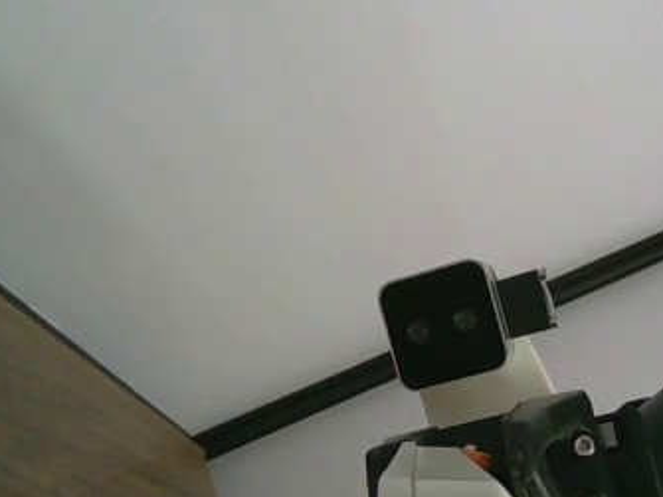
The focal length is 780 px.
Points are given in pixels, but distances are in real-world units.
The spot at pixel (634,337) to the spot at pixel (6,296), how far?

The segment joining the spot at pixel (634,337) and the spot at pixel (6,296) has a length of 71.4 centimeters.

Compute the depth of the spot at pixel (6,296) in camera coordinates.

The spot at pixel (6,296) appears at a camera distance of 73.3 centimeters.

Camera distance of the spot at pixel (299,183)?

Relative to the camera, the spot at pixel (299,183) sits at a depth of 74.7 centimeters.

